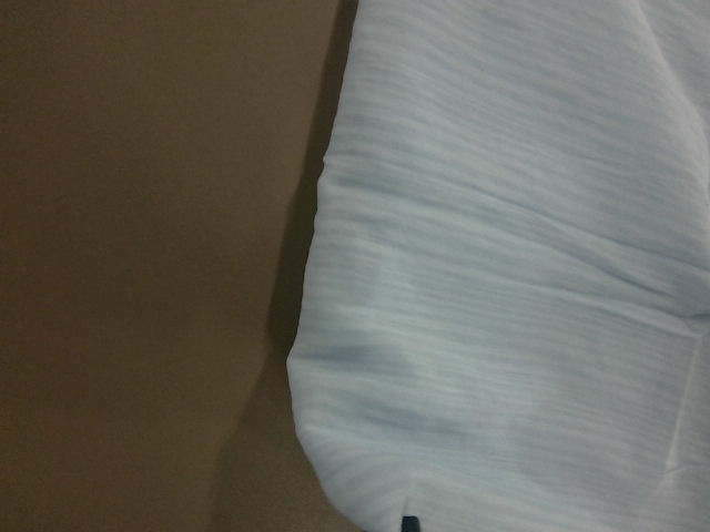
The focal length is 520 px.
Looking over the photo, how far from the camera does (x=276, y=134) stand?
0.577 ft

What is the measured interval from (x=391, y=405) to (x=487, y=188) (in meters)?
0.087

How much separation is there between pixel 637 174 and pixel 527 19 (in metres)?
0.078

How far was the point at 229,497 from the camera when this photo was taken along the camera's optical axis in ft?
0.589

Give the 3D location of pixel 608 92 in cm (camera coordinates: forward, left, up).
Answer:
(20.7, -10.2, 7.1)

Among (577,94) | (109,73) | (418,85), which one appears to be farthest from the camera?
(577,94)

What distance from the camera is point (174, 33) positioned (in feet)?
0.544

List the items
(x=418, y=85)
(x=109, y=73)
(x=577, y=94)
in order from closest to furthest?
(x=109, y=73) → (x=418, y=85) → (x=577, y=94)

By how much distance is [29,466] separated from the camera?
16.3cm

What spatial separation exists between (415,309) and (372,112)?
0.070 metres

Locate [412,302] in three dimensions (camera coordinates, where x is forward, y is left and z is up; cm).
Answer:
(18.1, -2.0, -1.2)

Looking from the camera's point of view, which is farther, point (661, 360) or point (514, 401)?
point (661, 360)

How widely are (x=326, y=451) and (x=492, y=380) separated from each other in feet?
0.231

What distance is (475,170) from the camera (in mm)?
191

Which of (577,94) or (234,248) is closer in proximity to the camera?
(234,248)

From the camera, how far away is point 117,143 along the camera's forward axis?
0.537 feet

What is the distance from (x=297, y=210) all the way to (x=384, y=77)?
5.5 centimetres

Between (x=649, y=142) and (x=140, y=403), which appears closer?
(x=140, y=403)

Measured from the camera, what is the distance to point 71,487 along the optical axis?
6.55 inches

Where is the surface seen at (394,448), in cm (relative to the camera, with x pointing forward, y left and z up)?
(17.2, -1.3, -6.0)

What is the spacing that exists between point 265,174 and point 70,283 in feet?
0.233

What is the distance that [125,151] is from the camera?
0.539 ft

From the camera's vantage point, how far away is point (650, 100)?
21.3 cm
